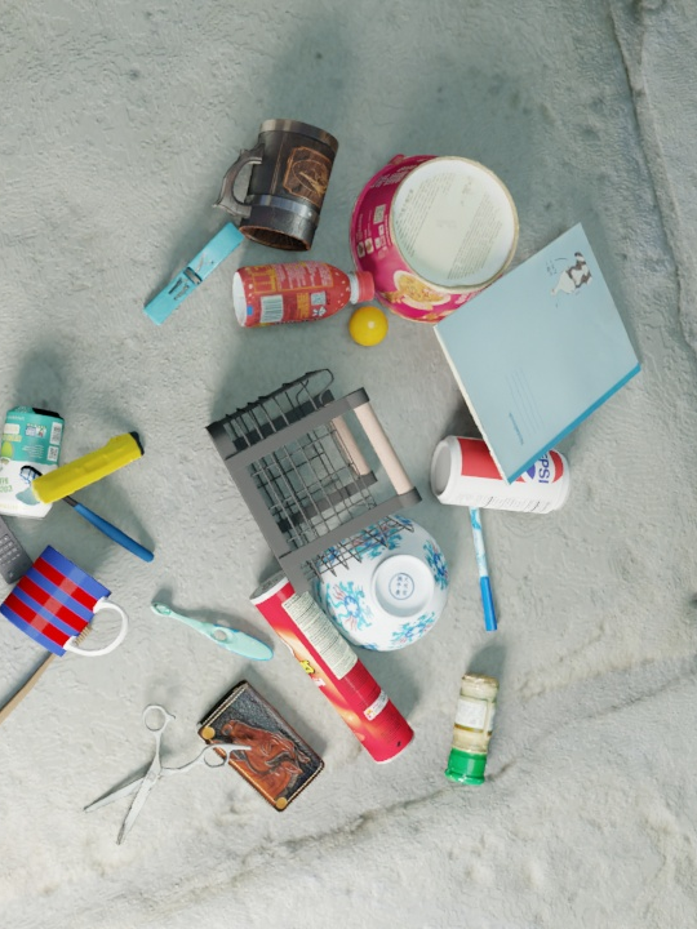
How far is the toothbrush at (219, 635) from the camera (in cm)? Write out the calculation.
Opposite edges: (151, 604), (272, 657)
Actual size parallel to the image plane ~ 13.1 cm
Apparent size = sqrt((272 - 151)**2 + (657 - 604)**2) = 132 px
Focal length ~ 1180 px
Depth = focal length * actual size / apparent size = 1180 * 13.1 / 132 = 117.1 cm
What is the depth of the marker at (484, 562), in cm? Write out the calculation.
Opposite edges: (474, 507), (492, 631)
Actual size parallel to the image plane ~ 13.3 cm
Apparent size = sqrt((492 - 474)**2 + (631 - 507)**2) = 125 px
Depth = focal length * actual size / apparent size = 1180 * 13.3 / 125 = 125.6 cm
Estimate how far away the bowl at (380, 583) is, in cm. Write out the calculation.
Opposite edges: (329, 615), (443, 553)
Actual size parallel to the image plane ~ 13.1 cm
Apparent size = sqrt((443 - 329)**2 + (615 - 553)**2) = 130 px
Depth = focal length * actual size / apparent size = 1180 * 13.1 / 130 = 118.9 cm
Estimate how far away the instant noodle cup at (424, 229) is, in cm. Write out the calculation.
Opposite edges: (349, 236), (519, 236)
Actual size parallel to the image plane ~ 17.4 cm
Apparent size = 519 - 349 = 170 px
Depth = focal length * actual size / apparent size = 1180 * 17.4 / 170 = 120.8 cm
